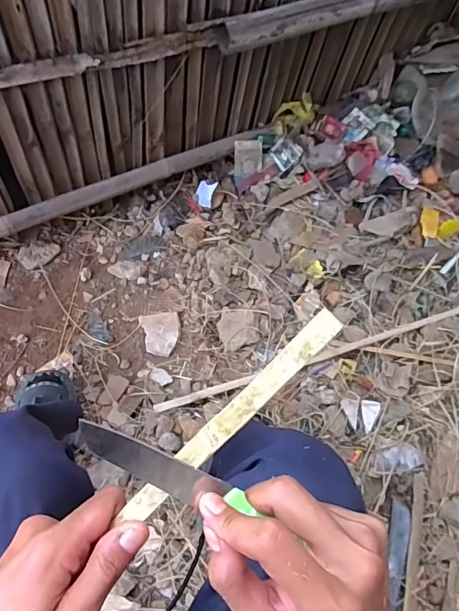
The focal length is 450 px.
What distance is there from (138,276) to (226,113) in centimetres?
49.9

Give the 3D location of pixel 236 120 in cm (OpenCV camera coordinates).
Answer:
(0.6, -49.4, 132.2)

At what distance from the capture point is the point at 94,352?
104.9cm

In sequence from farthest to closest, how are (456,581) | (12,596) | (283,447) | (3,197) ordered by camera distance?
(3,197)
(456,581)
(283,447)
(12,596)

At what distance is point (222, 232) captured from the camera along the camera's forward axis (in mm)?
1267

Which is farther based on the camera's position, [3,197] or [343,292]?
[343,292]

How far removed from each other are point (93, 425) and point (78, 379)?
32.93 inches

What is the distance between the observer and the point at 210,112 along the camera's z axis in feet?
4.098

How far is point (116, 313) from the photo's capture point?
1109mm

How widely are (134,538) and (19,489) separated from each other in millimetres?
179

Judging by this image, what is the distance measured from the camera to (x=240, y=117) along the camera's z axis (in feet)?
4.342

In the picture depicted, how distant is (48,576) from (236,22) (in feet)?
3.584

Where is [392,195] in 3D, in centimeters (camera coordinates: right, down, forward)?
(41.9, -28.0, 133.5)

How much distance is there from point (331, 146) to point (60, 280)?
2.703 feet

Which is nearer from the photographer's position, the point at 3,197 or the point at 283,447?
the point at 283,447

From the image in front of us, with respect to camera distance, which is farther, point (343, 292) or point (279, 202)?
point (279, 202)

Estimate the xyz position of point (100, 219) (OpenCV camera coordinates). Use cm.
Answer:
(-36.2, -23.2, 124.3)

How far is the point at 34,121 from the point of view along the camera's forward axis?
0.973 metres

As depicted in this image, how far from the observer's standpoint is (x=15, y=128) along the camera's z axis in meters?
0.961

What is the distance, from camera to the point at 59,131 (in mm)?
1021

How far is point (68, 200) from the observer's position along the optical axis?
1130 mm

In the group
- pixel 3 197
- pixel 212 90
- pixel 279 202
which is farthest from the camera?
pixel 279 202

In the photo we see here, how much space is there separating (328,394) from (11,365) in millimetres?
743
